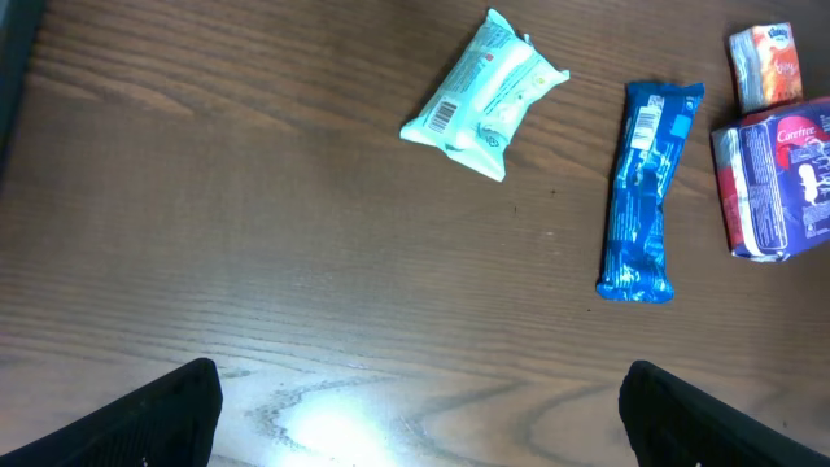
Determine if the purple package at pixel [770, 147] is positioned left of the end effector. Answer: no
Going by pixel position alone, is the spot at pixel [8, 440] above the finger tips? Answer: No.
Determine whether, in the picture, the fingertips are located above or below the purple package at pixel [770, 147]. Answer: Below.
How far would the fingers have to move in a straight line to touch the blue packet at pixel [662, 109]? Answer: About 0.357 m.
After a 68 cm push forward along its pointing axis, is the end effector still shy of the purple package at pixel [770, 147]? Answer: no
